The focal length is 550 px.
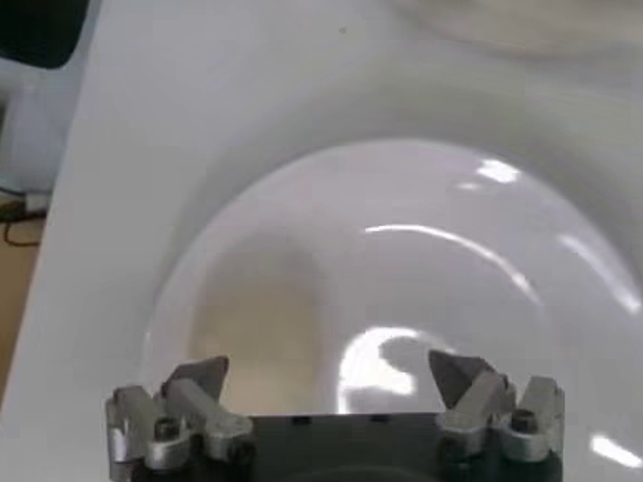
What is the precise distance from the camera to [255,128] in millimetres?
356

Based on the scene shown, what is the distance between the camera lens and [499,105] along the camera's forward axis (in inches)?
14.17

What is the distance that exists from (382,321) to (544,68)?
197mm

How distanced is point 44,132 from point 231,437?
2.873 ft

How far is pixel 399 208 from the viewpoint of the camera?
34.1cm

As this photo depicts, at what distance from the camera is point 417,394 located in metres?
0.345

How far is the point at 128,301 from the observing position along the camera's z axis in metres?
0.348

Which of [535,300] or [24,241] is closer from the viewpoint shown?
[535,300]

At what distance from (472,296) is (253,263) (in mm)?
140

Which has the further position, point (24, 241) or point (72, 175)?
point (24, 241)

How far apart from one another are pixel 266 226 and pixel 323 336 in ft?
0.254

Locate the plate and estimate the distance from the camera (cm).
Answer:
(510, 268), 34.7 cm

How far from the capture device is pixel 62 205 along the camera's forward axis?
0.351m

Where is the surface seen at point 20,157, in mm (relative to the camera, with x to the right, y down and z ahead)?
(-491, -136, 886)

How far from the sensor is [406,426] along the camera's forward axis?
6.32 inches

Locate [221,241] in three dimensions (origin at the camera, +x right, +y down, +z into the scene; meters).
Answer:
(-0.060, 0.001, 0.328)

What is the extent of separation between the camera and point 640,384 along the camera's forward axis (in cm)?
33.3
